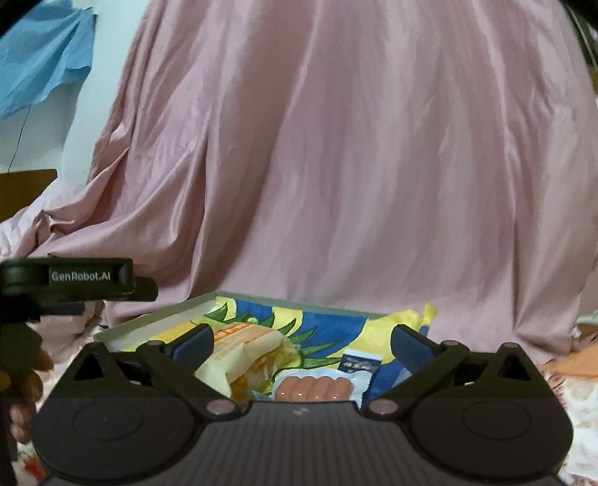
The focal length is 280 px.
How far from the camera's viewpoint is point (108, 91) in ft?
2.458

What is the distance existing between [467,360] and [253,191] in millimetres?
500

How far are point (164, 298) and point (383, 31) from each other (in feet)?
1.989

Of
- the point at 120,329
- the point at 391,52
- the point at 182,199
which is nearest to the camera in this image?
the point at 120,329

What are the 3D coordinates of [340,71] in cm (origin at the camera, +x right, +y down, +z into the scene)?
(6.7, -33.2, 40.6)

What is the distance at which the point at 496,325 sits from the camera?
1.301 feet

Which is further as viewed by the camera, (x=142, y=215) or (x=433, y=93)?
(x=142, y=215)

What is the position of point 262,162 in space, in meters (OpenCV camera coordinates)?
(-0.076, -0.186, 0.508)

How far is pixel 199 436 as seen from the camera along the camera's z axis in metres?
0.044

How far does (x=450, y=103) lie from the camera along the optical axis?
0.336 m

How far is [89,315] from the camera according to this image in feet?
1.326

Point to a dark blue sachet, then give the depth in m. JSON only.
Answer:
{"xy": [361, 363], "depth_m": 0.274}

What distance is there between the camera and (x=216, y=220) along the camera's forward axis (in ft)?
1.503

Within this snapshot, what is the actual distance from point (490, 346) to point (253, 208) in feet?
1.662

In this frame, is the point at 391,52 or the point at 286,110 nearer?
the point at 391,52

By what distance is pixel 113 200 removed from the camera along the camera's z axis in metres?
0.499

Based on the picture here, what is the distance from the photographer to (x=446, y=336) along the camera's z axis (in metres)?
0.407

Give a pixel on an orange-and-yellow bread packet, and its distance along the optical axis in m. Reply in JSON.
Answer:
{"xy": [239, 351], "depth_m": 0.209}

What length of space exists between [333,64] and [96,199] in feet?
1.805

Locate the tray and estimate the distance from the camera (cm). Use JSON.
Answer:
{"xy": [157, 322], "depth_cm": 35.9}

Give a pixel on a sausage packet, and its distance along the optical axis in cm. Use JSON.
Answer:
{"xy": [314, 389], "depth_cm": 20.1}
